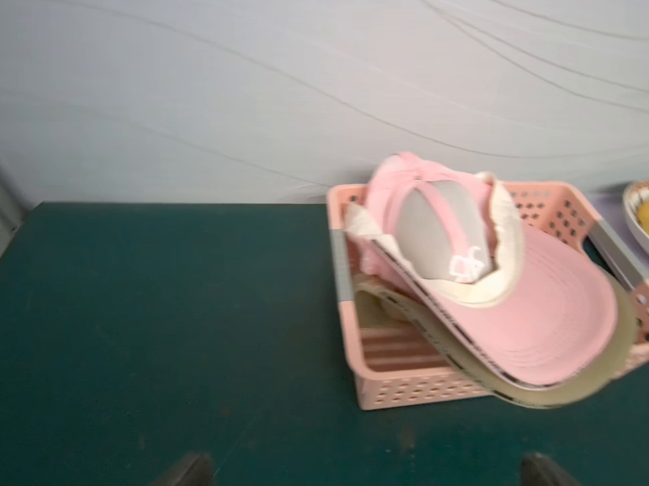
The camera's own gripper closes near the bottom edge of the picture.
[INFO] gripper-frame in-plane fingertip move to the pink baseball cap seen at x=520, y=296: Right 13.4 cm, down 5.2 cm
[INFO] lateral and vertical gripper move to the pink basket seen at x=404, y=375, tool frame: Right 3.0 cm, down 8.0 cm
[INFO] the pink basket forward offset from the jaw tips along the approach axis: 12.9 cm
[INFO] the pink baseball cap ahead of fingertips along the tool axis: 19.0 cm
